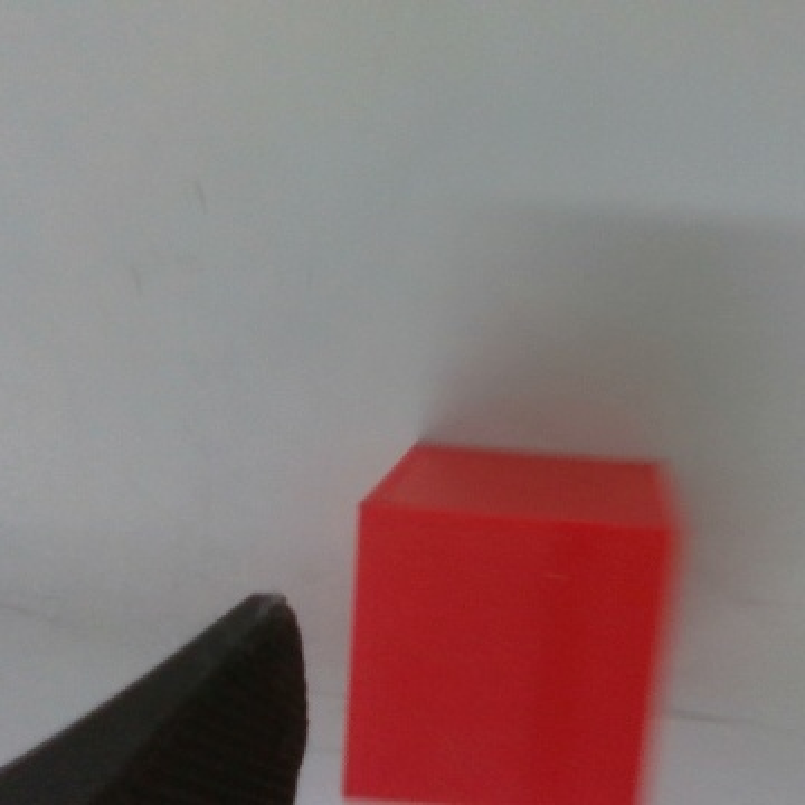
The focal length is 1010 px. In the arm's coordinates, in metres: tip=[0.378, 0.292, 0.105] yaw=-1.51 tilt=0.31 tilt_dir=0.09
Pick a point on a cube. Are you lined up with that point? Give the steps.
Cube: pixel (508, 649)
Going straight down, the gripper lands at: (593, 605)
Gap right in the image ≈ -0.012 m
Gap up in the image ≈ -0.006 m
Image right, in the arm's axes = (cos(yaw), sin(yaw)) = (cos(-1.51), sin(-1.51)) = (0.061, -0.998)
Image up, in the arm's axes = (-sin(yaw), cos(yaw)) = (0.998, 0.061)
Move = gap right · image right + gap up · image up = -0.012 · (0.061, -0.998) + (-0.006) · (0.998, 0.061) = (-0.007, 0.012) m
Target = tip + move = (0.378, 0.292) + (-0.007, 0.012) = (0.371, 0.304) m
Distance to move = √((-0.007)² + 0.012²) = 0.014 m
Lined up (within 0.02 m)? 0.014 < 0.02, so yes
